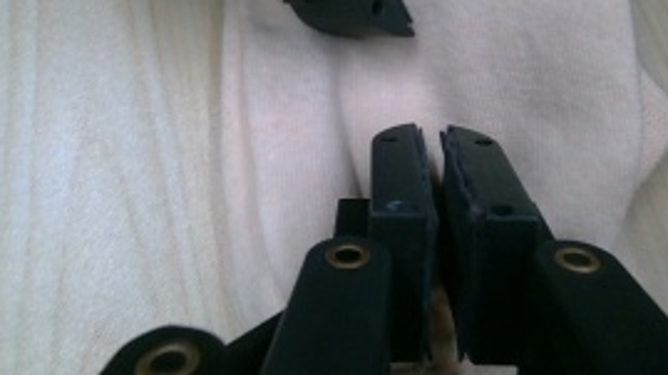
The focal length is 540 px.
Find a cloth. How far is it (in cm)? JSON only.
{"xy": [517, 68], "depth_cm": 9.9}
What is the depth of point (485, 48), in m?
0.100
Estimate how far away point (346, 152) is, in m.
0.099
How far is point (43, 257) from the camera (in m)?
0.105
